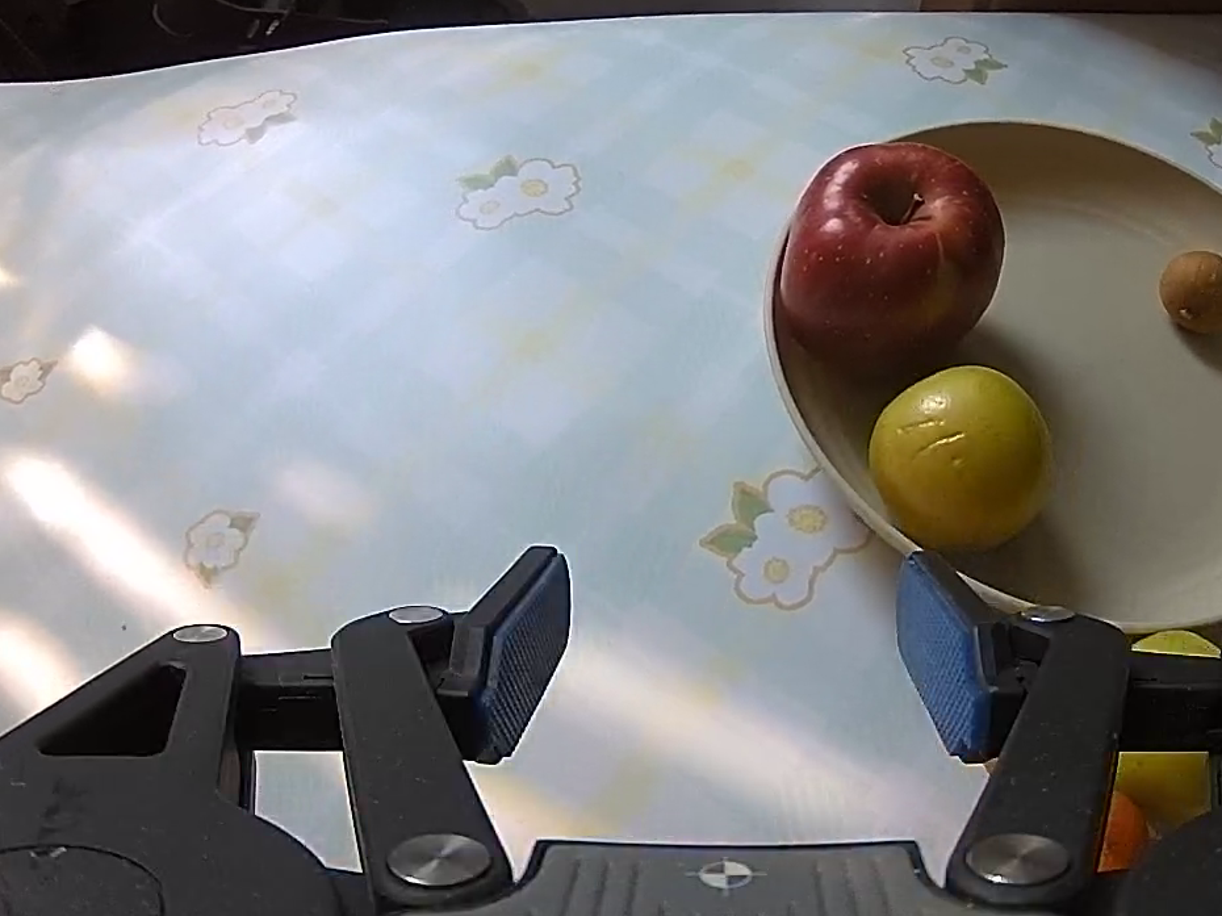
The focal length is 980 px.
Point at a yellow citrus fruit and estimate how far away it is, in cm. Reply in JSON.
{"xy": [961, 454], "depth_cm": 22.7}
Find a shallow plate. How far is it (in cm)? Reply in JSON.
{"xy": [1209, 465], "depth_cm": 27.3}
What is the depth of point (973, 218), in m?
0.258
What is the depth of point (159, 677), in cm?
7.7
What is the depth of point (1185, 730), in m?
0.089
